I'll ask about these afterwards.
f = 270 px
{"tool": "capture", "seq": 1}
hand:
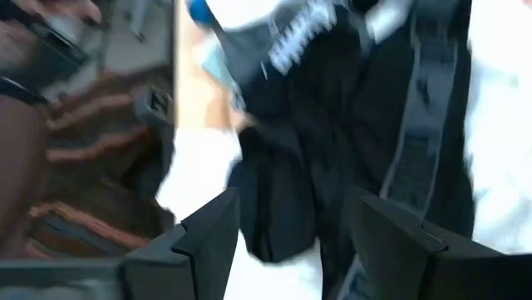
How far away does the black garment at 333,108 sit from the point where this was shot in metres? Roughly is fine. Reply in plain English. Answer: Roughly 0.27 metres.
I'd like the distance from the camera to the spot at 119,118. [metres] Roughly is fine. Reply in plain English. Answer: 0.44 metres from the camera.
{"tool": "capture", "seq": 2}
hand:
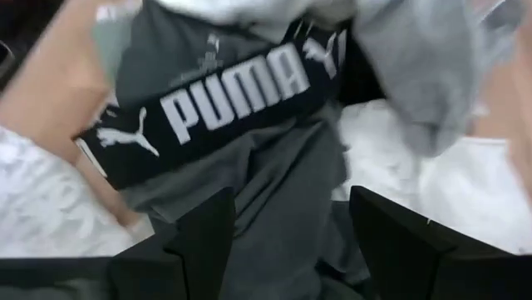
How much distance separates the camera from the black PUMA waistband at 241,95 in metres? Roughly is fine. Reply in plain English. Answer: Estimated at 0.16 metres.
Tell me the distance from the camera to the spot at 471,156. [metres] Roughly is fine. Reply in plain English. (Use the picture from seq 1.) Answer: 0.24 metres.
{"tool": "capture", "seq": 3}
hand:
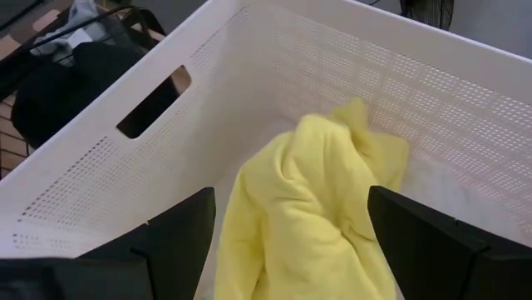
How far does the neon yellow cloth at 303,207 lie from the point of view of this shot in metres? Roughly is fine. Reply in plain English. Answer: Looks like 0.21 metres.
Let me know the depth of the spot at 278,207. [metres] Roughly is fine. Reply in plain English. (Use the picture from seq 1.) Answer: Looks like 0.24 metres.
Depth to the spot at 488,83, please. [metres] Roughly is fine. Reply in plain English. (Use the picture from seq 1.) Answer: Depth: 0.25 metres.
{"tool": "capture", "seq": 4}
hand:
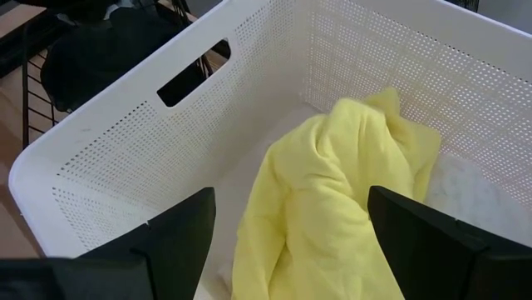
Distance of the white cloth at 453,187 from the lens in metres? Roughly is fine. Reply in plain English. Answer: Approximately 0.24 metres.
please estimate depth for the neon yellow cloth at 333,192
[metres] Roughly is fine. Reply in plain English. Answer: That's 0.21 metres.
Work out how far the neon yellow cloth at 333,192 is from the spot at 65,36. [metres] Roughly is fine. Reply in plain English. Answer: That's roughly 0.36 metres.
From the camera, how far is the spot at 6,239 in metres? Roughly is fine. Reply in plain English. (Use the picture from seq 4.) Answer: Close to 0.37 metres.
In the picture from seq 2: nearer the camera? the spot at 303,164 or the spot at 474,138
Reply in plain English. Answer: The spot at 303,164 is nearer.
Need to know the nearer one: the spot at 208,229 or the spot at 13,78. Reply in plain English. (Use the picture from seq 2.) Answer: It looks like the spot at 208,229 is nearer.
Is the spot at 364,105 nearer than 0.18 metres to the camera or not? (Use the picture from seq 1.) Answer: No.
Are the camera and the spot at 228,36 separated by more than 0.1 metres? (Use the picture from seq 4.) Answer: Yes.
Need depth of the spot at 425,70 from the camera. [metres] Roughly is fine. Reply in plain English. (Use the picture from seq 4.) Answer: About 0.24 metres from the camera.
